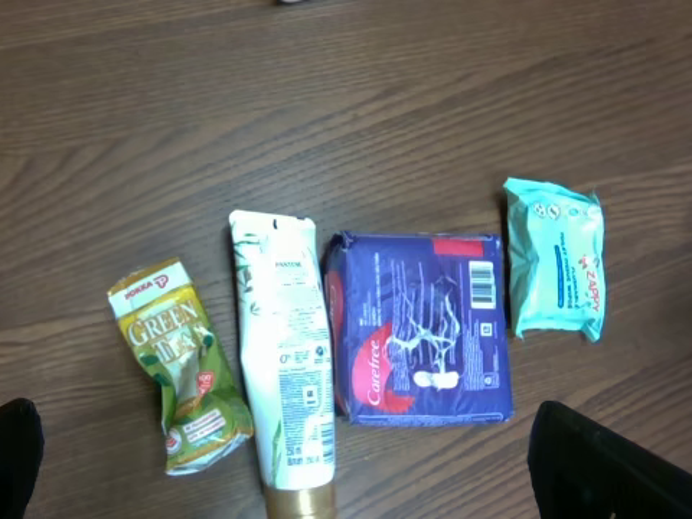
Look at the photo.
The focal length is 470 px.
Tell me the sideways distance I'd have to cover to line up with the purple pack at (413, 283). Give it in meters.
Right: 0.090 m.
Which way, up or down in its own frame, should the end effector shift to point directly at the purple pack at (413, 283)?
Down.
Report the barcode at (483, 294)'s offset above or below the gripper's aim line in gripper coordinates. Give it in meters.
Down: 0.089 m.
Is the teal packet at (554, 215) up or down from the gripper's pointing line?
Down.
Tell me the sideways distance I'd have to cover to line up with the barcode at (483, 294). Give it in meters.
Right: 0.140 m.
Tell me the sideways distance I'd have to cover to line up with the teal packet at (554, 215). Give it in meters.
Right: 0.219 m.
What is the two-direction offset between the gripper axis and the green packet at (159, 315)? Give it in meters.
Left: 0.076 m; down: 0.091 m.
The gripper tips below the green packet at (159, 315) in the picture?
Yes.
